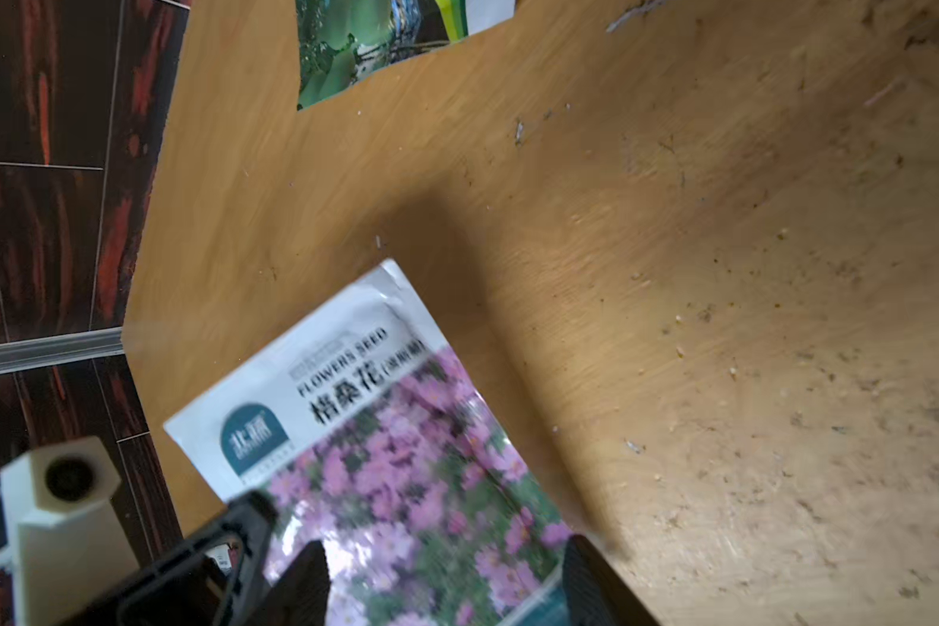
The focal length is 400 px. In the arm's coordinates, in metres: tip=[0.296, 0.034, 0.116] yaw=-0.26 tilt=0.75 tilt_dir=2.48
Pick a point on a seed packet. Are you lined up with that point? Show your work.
Seed packet: at (367, 22)
Where the gripper would land if lowered straight down: (600, 418)
Error right in the picture: about -0.145 m
Error up in the picture: about 0.186 m
Picture right, in the arm's axes = (cos(yaw), sin(yaw)) = (cos(-0.26), sin(-0.26)) = (0.966, -0.257)
Picture up, in the arm's axes = (-sin(yaw), cos(yaw)) = (0.257, 0.966)
Move = error right * picture right + error up * picture up = -0.145 * (0.966, -0.257) + 0.186 * (0.257, 0.966) = (-0.092, 0.217) m
New position = tip + move = (0.296, 0.034) + (-0.092, 0.217) = (0.204, 0.251) m
Length of the move = sqrt((-0.092)^2 + 0.217^2) = 0.236 m
Lined up (within 0.02 m)? 0.236 >= 0.02, so no
